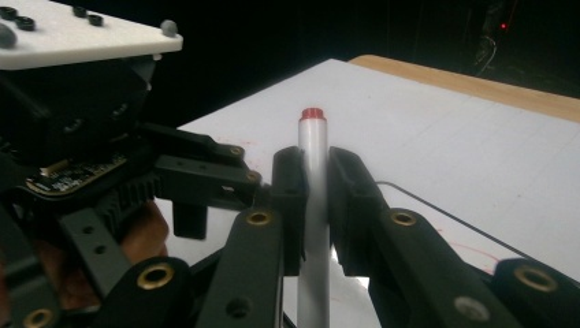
Question: Of the spot at (562, 103) and the spot at (71, 79), which is a longer way from the camera?
Answer: the spot at (562, 103)

Question: So how far is the marker @ (313, 146) from the spot at (543, 29) (millimetres)? A rough figure will do. Write numbers in words.
Answer: one thousand eight hundred fifteen millimetres

Question: What's the distance from my viewpoint to the marker @ (313, 146) (millimetres)? A rough figure will do. Write numbers in words.
Answer: ninety-nine millimetres

